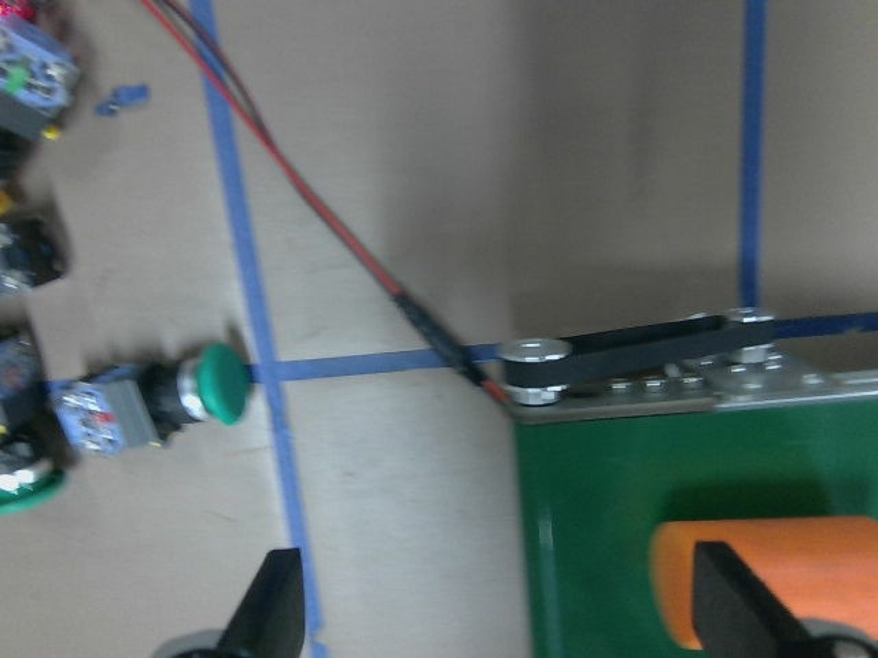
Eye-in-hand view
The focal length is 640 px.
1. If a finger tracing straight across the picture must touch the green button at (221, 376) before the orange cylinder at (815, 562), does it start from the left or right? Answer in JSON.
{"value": "left"}
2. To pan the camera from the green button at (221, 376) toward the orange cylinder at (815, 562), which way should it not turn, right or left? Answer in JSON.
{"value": "left"}
